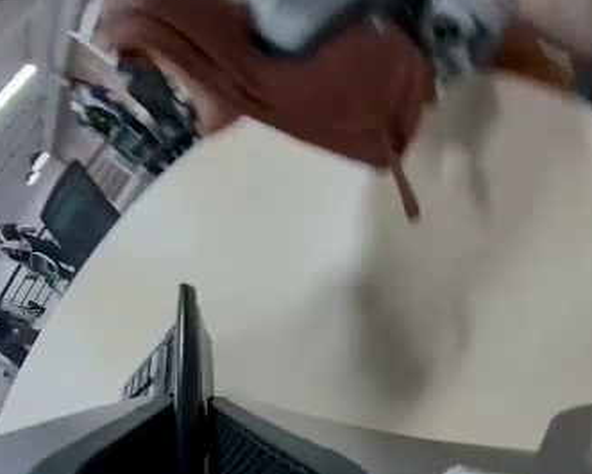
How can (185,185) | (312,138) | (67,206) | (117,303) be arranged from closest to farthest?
(312,138)
(117,303)
(185,185)
(67,206)

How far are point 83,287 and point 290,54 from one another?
62.6 centimetres

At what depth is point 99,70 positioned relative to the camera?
2.906 meters

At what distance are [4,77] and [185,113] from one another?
343.7cm

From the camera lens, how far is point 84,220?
0.936m

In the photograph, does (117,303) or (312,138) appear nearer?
(312,138)

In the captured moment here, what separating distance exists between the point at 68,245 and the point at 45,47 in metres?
4.092

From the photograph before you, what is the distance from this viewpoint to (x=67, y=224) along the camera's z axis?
0.939 m

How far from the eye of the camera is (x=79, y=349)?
0.318m

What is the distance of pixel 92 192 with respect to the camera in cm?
88.8

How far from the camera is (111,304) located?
35.5 cm

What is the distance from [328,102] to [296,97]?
0.058ft

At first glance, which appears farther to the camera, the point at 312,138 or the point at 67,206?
the point at 67,206

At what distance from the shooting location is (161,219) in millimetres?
445

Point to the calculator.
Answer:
(185, 423)

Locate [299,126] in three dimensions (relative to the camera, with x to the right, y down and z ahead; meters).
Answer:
(0.004, -0.061, 0.151)

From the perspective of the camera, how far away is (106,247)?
0.537 metres

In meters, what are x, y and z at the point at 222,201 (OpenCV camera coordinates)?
(-0.099, -0.052, 0.369)
